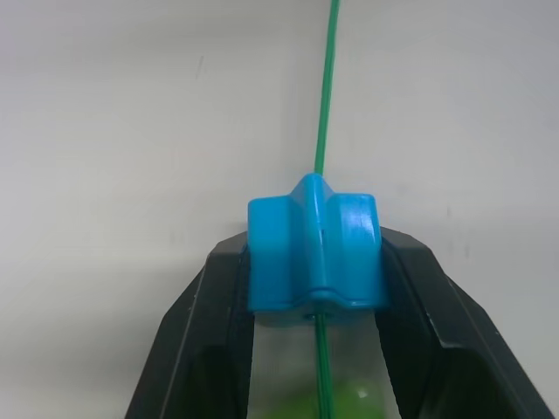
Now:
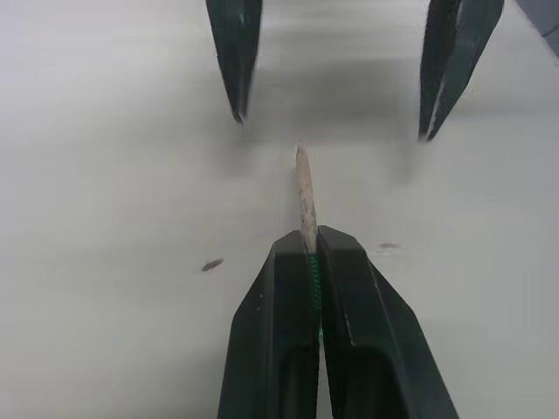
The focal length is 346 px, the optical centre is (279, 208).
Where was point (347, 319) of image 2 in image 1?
on the gripper
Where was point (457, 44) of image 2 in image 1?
out of view
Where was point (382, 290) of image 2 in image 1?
on the gripper
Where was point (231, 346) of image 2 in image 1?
on the gripper
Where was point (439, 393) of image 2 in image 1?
on the gripper
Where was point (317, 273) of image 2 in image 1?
on the gripper
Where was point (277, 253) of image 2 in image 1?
on the gripper
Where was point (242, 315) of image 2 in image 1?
on the gripper
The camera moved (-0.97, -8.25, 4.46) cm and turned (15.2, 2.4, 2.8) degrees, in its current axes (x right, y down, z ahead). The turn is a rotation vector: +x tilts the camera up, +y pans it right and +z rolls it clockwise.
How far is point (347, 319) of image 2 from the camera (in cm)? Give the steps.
Match in image 1: it moves with the camera, so can't triangulate
Estimated depth ~ 6.2 cm
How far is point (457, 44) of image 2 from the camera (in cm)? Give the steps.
Match in image 1: out of view, so can't triangulate
Estimated depth ~ 9.9 cm
